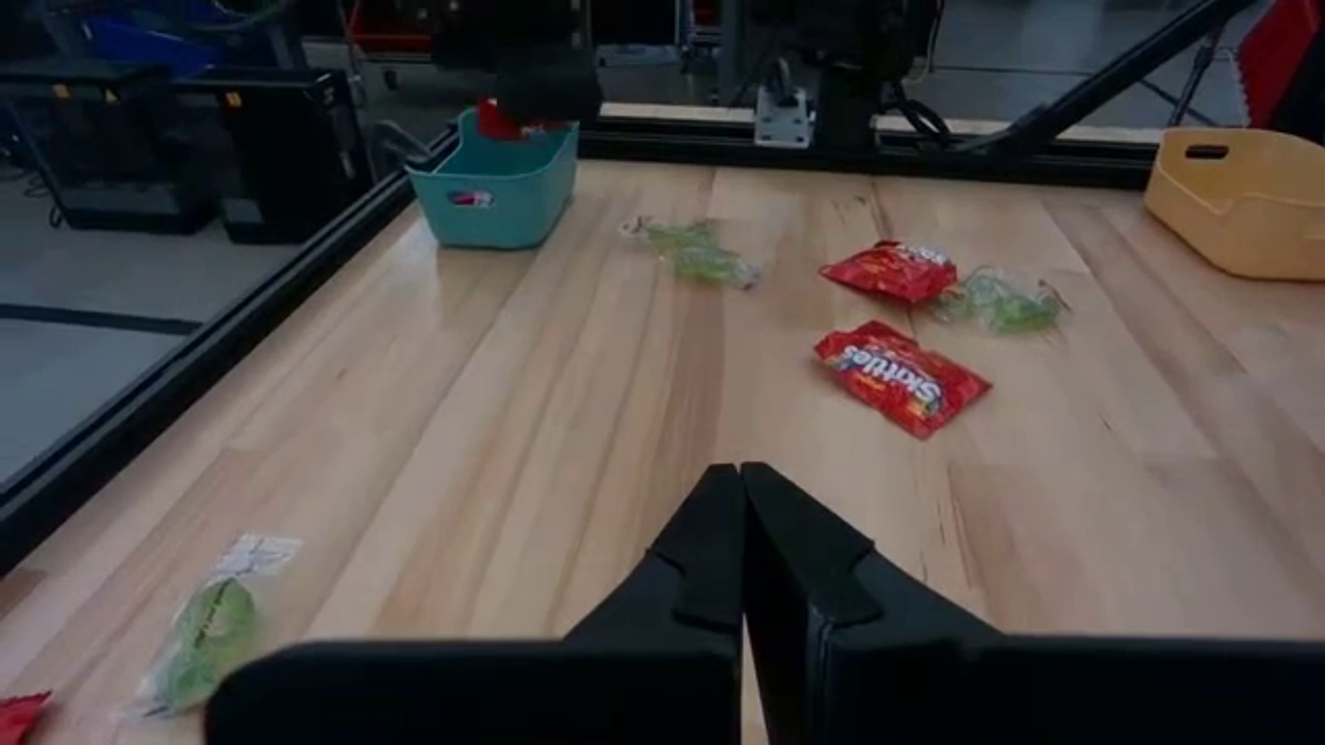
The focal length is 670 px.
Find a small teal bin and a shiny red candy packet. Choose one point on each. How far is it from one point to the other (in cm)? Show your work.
Small teal bin: at (493, 195), depth ≈ 45.5 cm
Shiny red candy packet: at (907, 381), depth ≈ 35.2 cm
Difference in the image plane ≈ 27.5 cm
Depth difference = 45.5 - 35.2 = 10.3 cm
Straight-line distance = √(difference in the image plane² + depth difference²) = √(27.5² + 10.3²) = 29.4 cm
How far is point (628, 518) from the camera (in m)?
0.291
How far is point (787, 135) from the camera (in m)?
0.627
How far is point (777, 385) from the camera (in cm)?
36.4
